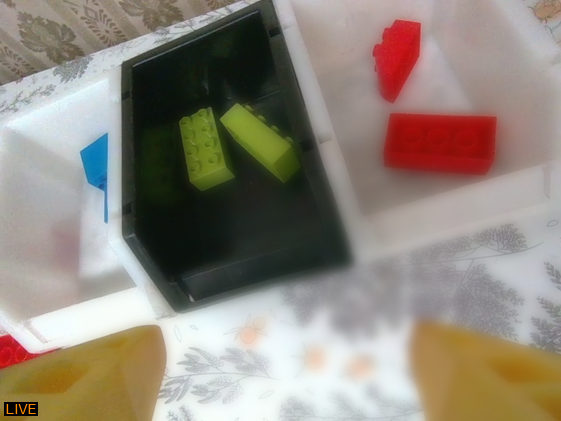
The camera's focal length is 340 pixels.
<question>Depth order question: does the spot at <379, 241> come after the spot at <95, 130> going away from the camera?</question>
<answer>no</answer>
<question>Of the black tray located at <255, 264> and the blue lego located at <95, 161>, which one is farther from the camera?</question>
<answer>As for the blue lego located at <95, 161> and the black tray located at <255, 264>, the farther away is the blue lego.</answer>
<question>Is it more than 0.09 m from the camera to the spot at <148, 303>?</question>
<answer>yes</answer>
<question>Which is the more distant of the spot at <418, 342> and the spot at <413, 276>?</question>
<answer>Depth comparison of the spot at <418, 342> and the spot at <413, 276>: the farther is the spot at <413, 276>.</answer>
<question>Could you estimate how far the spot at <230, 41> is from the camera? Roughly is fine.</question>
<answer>From the lens, the spot at <230, 41> is about 0.24 m away.</answer>
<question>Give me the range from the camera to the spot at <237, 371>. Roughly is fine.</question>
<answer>The distance between the camera and the spot at <237, 371> comes out to 0.23 m.</answer>
